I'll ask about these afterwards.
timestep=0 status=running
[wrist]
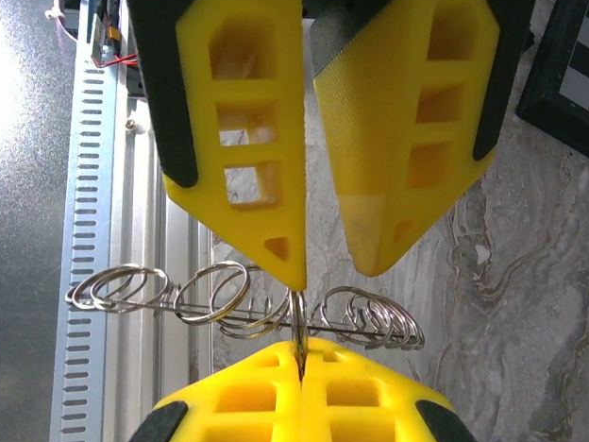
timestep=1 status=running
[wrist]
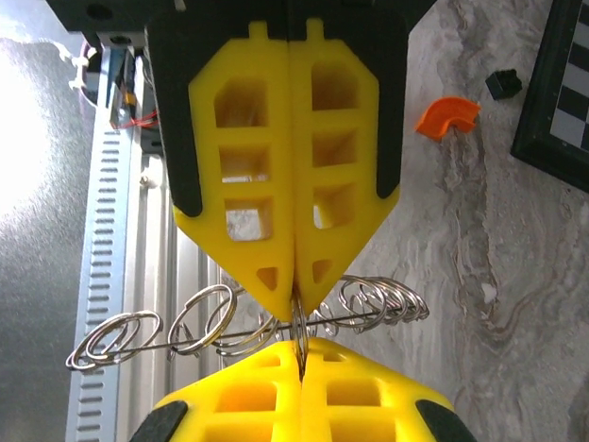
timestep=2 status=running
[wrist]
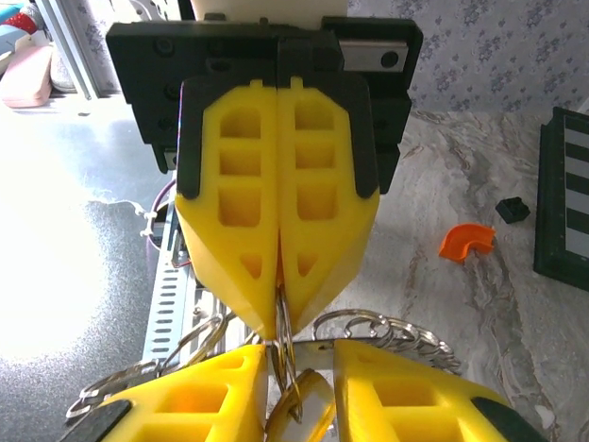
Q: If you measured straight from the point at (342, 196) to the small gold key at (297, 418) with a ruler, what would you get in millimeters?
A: 57
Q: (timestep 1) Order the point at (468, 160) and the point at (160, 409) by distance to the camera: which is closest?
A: point at (160, 409)
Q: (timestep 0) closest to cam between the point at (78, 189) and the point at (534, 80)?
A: point at (78, 189)
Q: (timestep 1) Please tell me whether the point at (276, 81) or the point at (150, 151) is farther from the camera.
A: point at (150, 151)
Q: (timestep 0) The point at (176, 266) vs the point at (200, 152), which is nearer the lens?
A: point at (200, 152)
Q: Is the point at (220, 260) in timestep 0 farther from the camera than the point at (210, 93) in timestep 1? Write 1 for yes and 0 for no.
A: 1
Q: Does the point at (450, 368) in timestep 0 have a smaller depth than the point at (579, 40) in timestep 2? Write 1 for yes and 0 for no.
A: 1
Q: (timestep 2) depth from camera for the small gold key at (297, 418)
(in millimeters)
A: 92
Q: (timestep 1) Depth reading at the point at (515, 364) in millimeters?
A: 385
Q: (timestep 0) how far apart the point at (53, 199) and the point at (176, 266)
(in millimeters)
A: 128
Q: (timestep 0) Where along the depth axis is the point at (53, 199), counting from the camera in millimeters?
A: 337
